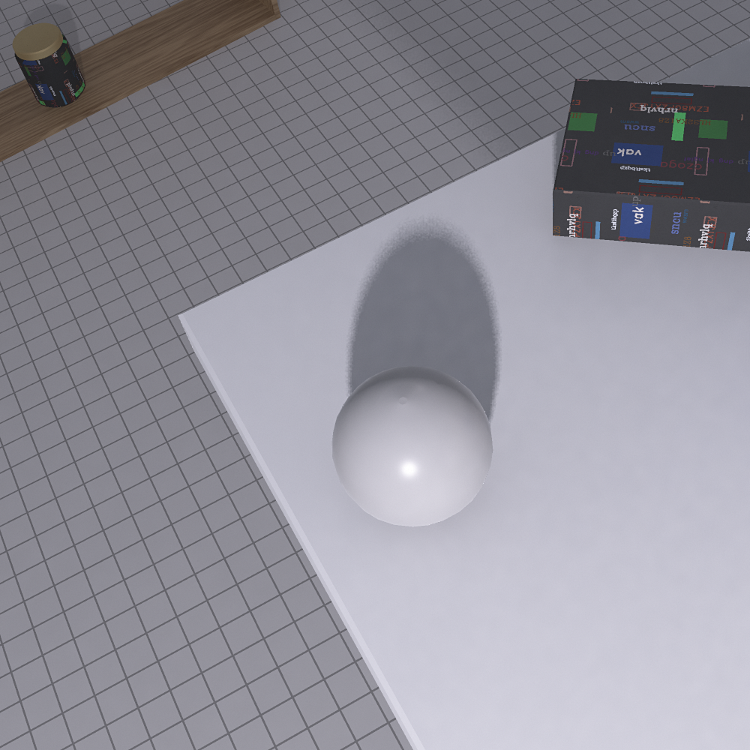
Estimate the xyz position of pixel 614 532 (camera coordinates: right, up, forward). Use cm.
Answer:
(8.5, -5.6, 37.8)

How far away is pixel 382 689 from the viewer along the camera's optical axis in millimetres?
368

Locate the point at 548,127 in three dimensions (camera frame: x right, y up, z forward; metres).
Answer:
(0.262, 0.373, 1.608)

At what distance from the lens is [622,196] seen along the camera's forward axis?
0.434 meters

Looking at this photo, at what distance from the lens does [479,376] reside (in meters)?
0.425

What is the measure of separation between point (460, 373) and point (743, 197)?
0.434ft

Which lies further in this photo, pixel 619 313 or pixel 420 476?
pixel 619 313

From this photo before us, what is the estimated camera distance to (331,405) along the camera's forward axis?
427 millimetres

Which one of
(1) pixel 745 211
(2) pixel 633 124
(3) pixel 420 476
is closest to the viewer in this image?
(3) pixel 420 476

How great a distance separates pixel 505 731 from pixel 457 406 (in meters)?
0.106

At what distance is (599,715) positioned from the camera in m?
0.342

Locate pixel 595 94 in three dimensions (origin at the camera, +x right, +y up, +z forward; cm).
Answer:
(9.7, 12.4, 47.0)

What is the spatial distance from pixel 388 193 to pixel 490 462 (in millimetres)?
1239

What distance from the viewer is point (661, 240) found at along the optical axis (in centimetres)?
44.9

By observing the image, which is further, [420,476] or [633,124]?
[633,124]

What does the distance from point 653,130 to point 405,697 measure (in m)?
0.257

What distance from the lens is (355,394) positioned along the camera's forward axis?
0.368 metres

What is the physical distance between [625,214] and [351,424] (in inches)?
6.36

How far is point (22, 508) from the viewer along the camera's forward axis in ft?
4.385

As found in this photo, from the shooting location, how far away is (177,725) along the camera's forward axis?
114.7cm

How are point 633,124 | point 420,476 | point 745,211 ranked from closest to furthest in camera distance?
point 420,476
point 745,211
point 633,124
